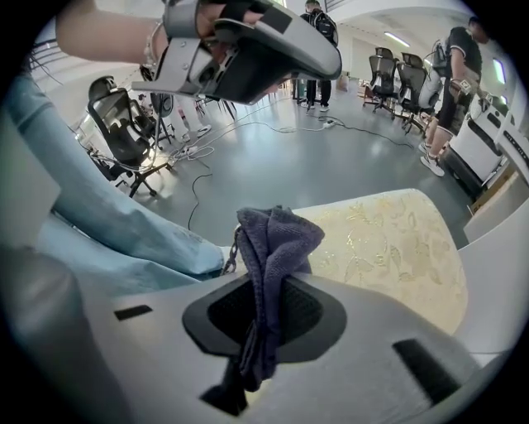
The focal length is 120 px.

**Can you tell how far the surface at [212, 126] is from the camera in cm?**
~170.3 cm

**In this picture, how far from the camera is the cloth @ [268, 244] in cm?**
~9.7 cm

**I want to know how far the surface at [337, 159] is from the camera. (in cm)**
~82.5 cm

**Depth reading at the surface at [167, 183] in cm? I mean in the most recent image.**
~102.9 cm

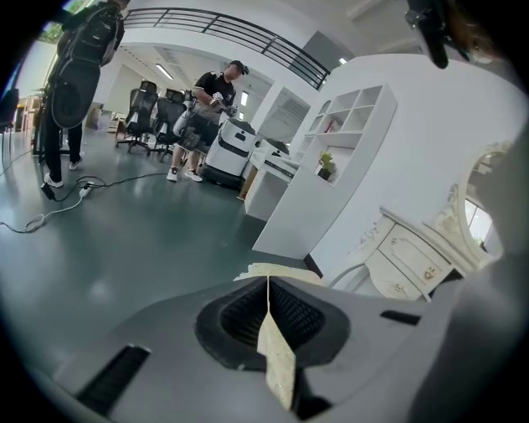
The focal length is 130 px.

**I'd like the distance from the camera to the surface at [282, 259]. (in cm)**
~109.6 cm

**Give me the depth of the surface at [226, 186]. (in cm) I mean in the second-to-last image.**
~84.1 cm

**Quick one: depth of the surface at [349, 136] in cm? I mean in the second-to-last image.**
~99.3 cm

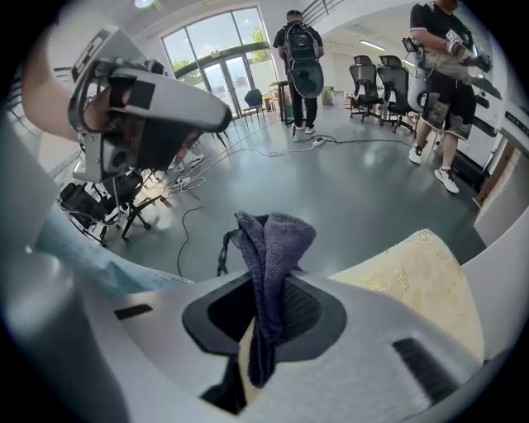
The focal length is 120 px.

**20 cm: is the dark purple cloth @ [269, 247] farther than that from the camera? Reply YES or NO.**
NO

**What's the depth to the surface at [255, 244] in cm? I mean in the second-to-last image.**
~102.0 cm

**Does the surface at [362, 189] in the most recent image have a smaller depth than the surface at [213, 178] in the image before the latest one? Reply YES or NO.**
YES

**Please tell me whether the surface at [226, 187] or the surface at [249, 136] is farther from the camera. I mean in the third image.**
the surface at [249, 136]

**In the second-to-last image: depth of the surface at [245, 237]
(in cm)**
~115.6 cm

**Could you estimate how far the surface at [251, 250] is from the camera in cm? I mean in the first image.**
~9.7 cm

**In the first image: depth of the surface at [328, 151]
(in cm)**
~89.6 cm

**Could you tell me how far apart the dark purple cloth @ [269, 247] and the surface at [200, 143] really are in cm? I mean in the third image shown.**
~360.8 cm

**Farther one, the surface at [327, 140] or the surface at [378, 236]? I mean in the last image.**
the surface at [327, 140]

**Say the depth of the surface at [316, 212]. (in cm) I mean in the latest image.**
~66.0 cm

